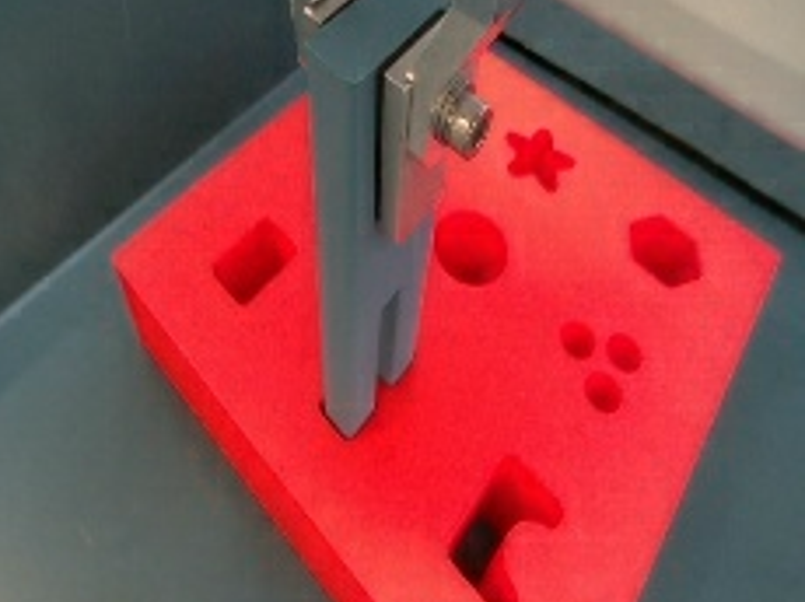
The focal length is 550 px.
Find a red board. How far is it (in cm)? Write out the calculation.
Pixel: (617, 299)
Edges: (283, 532), (715, 208)
Apparent size = sqrt((715 - 283)**2 + (532 - 208)**2) = 540 px
Real size ~ 24.4 cm
Distance from the camera = focal length * real size / apparent size = 550 * 24.4 / 540 = 24.9 cm
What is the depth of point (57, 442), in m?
0.259
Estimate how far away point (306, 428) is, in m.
0.213
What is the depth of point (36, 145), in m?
0.280
